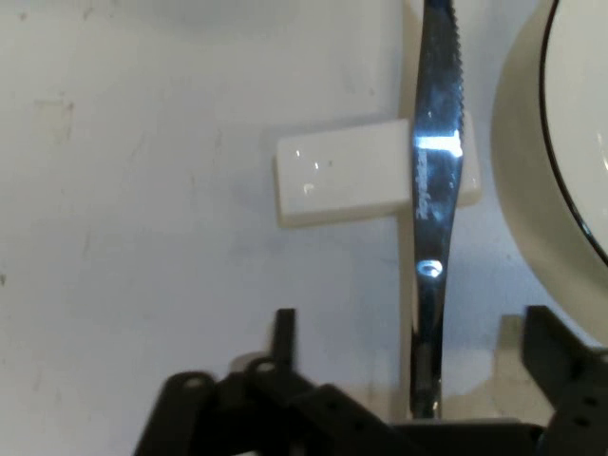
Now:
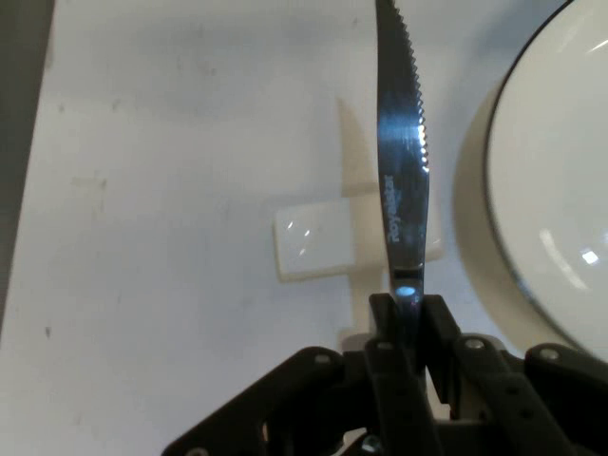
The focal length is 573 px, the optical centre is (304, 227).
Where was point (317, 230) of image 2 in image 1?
[328, 164]
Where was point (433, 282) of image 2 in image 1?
[466, 231]
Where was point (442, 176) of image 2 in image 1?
[480, 103]
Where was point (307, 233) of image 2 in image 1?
[315, 168]
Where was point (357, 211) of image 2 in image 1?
[378, 142]
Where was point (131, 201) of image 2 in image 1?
[104, 128]
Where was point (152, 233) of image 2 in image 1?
[128, 166]
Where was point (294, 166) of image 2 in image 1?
[301, 90]
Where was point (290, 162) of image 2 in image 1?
[296, 85]
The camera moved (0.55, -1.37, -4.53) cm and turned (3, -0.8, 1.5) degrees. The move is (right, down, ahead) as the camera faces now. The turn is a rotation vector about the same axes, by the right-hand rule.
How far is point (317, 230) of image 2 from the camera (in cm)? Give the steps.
In image 1: (328, 164)
Lens distortion: small
Corrected for the turn = (328, 164) rotated by (-3, 0.8, -1.5) degrees = (335, 193)
Disparity in y = 193 − 230 = -37 px
Pixels from centre = 193 − 227 = -34 px
Depth = (focal length × move down − pixels from centre × move ahead) / disparity = (573 × (-1.37) − (-34) × (-4.53)) / (-37) = (-785.01 − 154.02) / (-37) = -939.03 / (-37) = 25.4 cm
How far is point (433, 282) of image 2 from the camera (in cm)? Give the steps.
In image 1: (466, 231)
Lens distortion: small
Corrected for the turn = (466, 231) rotated by (-3, 0.8, -1.5) degrees = (475, 257)
Disparity in x = 475 − 433 = 42 px
Pixels from centre = 475 − 304 = 171 px
Depth = (focal length × move right − pixels from centre × move ahead) / disparity = (573 × 0.55 − 171 × (-4.53)) / 42 = (315.15 − (-774.63)) / 42 = 1089.78 / 42 = 25.9 cm
